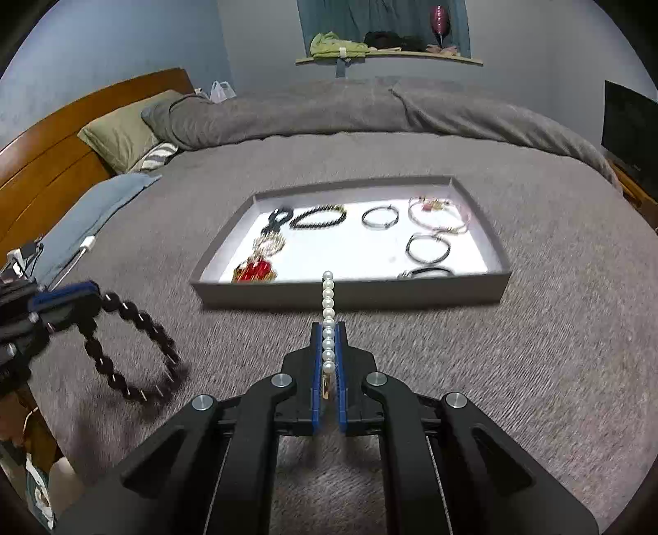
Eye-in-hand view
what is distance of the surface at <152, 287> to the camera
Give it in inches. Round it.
11 in.
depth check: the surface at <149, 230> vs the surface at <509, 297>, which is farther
The surface at <149, 230>.
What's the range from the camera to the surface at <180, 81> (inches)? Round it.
46 in.
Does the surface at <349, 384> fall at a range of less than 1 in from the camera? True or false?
False.
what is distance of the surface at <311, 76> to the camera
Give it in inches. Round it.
69 in.
